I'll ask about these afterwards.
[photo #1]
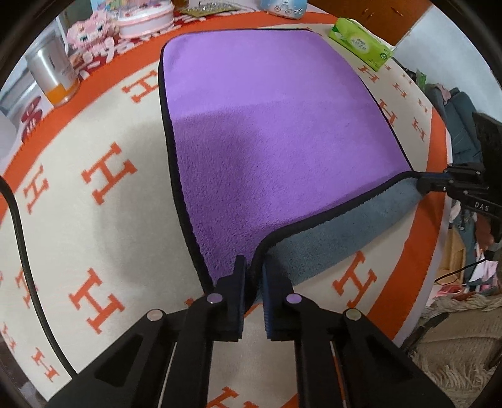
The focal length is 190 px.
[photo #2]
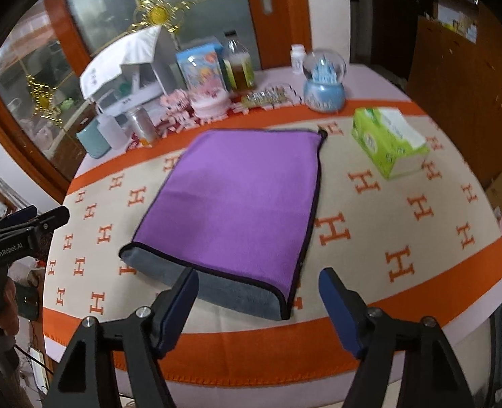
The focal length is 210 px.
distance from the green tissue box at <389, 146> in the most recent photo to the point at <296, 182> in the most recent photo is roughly 17.3 centimeters
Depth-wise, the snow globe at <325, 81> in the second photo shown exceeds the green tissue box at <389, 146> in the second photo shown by 10.8 centimeters.
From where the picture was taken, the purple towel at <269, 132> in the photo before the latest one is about 16.1 centimeters away.
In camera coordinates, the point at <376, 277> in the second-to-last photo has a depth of 16.0 centimeters.
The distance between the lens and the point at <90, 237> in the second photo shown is 36.8 centimeters.
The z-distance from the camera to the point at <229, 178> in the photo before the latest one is 14.5 centimeters.
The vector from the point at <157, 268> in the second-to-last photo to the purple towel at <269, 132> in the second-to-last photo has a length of 14.6 centimeters.
